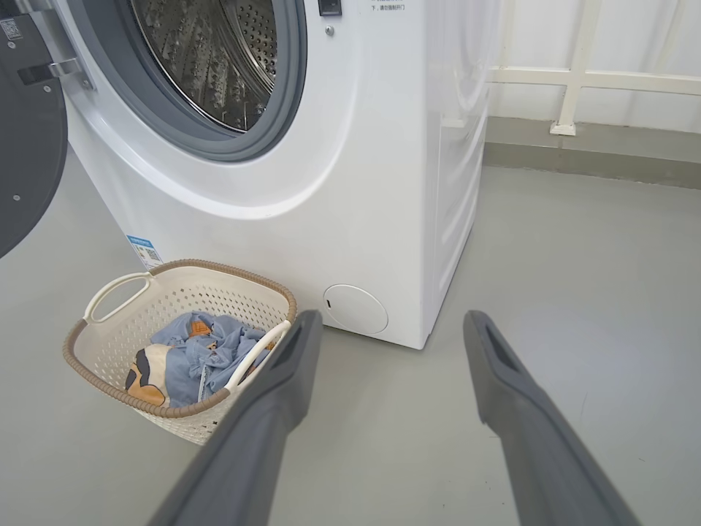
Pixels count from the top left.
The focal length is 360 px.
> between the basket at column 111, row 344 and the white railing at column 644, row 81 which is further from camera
the white railing
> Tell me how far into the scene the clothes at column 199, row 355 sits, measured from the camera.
18.8 inches
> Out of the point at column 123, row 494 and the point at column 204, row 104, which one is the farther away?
the point at column 204, row 104
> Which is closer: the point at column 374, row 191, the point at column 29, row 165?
the point at column 374, row 191
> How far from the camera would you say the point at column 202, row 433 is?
16.5 inches
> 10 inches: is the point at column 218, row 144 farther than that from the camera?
yes
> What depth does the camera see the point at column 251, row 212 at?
20.5 inches
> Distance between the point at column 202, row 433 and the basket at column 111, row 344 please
9.0 inches
